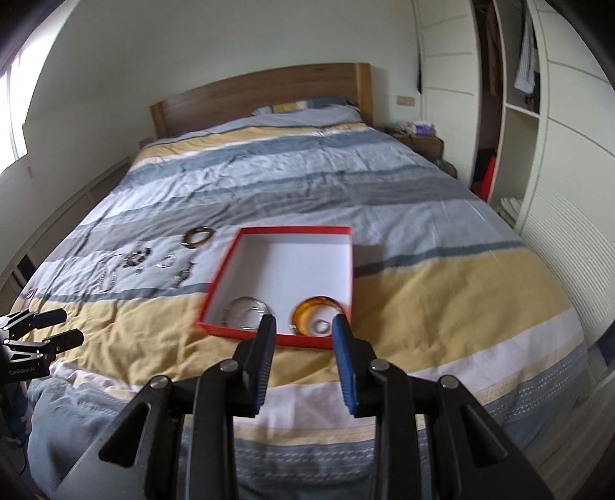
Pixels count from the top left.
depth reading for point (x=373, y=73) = 142 cm
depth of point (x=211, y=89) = 142 cm
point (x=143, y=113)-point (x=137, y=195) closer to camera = point (x=137, y=195)
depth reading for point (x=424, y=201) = 51 cm
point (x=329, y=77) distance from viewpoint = 142 cm
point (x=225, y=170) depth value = 87 cm
